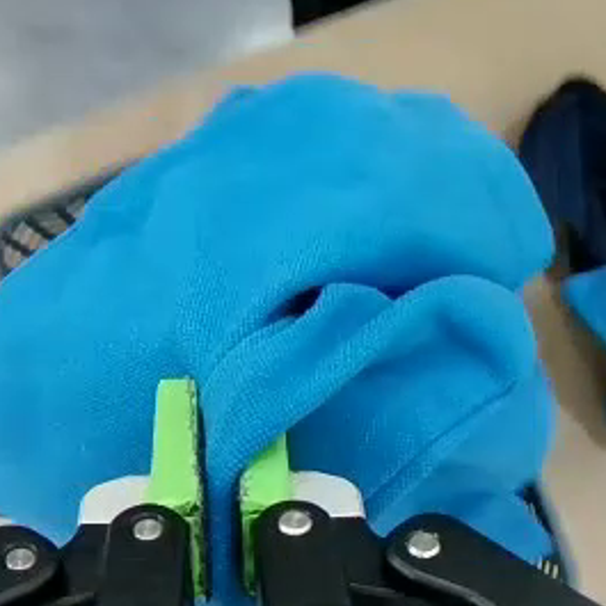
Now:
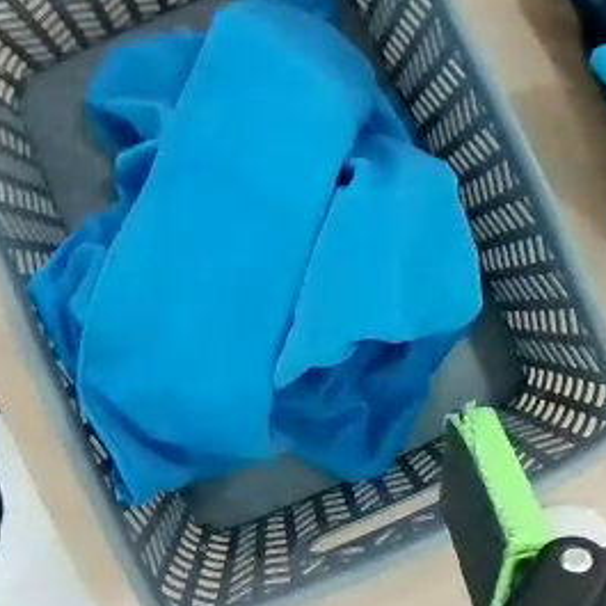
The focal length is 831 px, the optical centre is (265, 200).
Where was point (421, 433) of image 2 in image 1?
hidden
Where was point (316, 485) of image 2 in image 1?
out of view
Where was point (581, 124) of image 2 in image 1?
[567, 330]
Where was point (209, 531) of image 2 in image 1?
out of view
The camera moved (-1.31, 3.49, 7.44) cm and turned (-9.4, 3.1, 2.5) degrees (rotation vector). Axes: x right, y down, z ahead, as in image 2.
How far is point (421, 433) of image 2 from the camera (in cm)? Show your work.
Same point in image 1: hidden, so can't triangulate
Depth ≈ 43.9 cm
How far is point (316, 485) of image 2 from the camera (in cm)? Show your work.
Same point in image 1: out of view, so can't triangulate
Depth ≈ 43.7 cm
